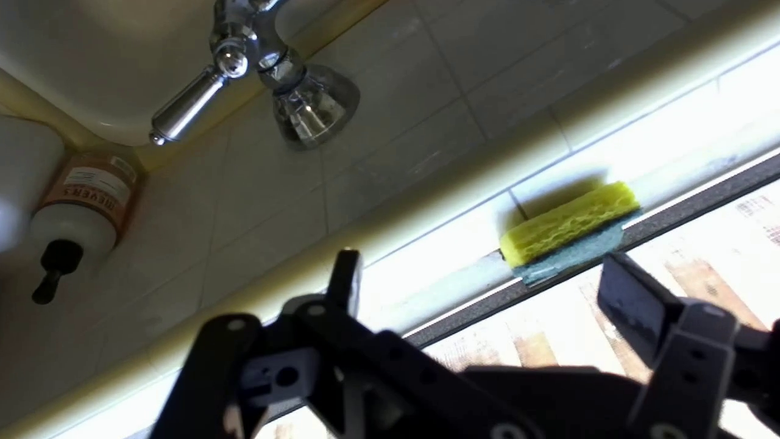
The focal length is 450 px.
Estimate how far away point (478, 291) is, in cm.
37.6
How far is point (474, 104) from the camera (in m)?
0.26
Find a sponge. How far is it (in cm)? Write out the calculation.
Pixel: (607, 203)
Edges: (503, 254), (631, 191)
Span in pixels = √((631 - 503)² + (254 - 191)²) = 143 px
Physical span ≈ 7.4 cm
Distance from the camera = focal length · physical span / span in pixels = 450 · 7.4 / 143 = 23.3 cm
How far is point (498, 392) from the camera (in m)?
0.09
